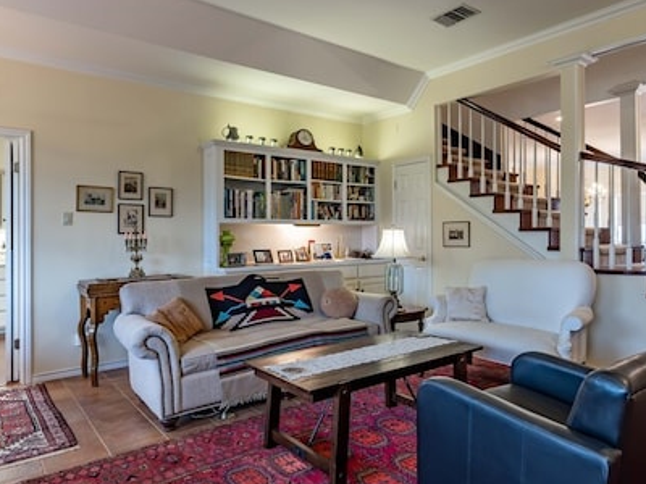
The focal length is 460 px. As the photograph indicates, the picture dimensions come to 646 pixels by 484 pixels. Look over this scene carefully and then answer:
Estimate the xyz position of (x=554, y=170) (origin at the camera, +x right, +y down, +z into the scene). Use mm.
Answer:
(3325, -1030, 6400)

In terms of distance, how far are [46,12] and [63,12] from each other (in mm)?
103

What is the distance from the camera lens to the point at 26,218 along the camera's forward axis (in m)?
3.93

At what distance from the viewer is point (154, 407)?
303 centimetres

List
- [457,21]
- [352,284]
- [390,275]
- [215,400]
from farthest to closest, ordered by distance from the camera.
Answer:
[352,284]
[390,275]
[457,21]
[215,400]

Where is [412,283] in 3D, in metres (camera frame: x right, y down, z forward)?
(1.08, 0.49, 5.44)

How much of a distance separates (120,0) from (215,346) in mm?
2463

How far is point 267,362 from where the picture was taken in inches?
105

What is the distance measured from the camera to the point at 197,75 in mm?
4385

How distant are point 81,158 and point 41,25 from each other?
3.73ft

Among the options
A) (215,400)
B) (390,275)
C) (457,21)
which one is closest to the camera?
(215,400)

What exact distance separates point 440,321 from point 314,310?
110 centimetres

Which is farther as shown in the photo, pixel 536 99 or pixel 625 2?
pixel 536 99

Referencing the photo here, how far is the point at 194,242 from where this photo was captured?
4795mm

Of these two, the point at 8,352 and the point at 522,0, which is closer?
the point at 522,0

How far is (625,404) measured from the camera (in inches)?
51.8

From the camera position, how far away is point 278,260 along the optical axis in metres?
5.41

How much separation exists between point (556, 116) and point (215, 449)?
243 inches

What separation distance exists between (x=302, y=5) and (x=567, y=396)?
3.13m

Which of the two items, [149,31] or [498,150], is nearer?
[149,31]

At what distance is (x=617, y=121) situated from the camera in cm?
611

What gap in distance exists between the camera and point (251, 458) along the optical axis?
8.28 feet

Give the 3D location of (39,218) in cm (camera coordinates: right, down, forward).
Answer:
(-233, -20, 400)
